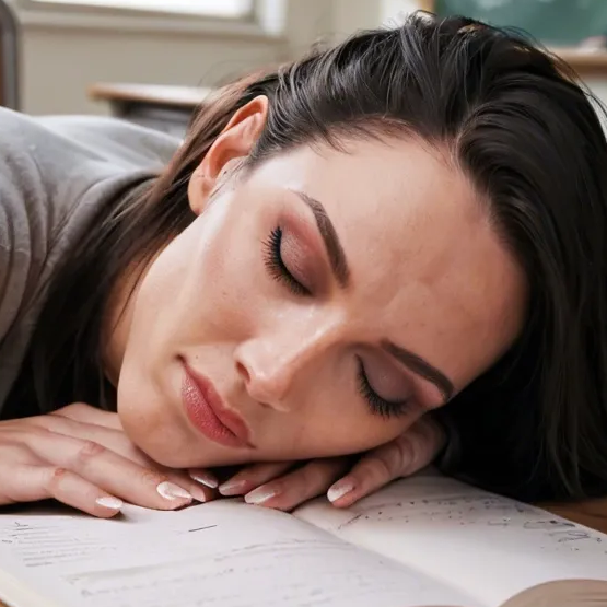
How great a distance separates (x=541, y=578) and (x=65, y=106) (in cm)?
411

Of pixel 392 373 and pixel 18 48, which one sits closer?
pixel 392 373

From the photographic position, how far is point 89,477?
0.96m

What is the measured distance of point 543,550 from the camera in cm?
89

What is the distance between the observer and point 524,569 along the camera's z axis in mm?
827

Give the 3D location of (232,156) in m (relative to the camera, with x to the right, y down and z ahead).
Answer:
(-0.06, -0.13, 1.12)

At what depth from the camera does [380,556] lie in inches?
33.5

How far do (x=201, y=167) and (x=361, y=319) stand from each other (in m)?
0.29

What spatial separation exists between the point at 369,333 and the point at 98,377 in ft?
1.31

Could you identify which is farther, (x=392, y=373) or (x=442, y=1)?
(x=442, y=1)

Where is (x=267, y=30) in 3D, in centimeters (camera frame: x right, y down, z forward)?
(-16, -120, 541)

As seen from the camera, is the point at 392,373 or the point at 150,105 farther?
the point at 150,105

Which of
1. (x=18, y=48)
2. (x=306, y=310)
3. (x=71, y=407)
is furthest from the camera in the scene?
(x=18, y=48)

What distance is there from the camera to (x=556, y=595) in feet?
2.59

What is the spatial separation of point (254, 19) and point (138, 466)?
15.3 ft

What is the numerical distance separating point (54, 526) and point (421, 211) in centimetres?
35

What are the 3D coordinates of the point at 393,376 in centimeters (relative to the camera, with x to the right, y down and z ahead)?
(7, 6, 97)

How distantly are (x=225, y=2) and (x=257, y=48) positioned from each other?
240mm

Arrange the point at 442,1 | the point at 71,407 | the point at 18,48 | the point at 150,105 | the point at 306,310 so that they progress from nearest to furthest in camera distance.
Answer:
the point at 306,310 → the point at 71,407 → the point at 18,48 → the point at 150,105 → the point at 442,1

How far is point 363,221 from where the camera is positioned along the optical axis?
0.92 m

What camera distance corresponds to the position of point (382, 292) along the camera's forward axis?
3.00 ft

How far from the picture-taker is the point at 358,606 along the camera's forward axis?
706 millimetres

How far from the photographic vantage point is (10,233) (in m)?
1.14
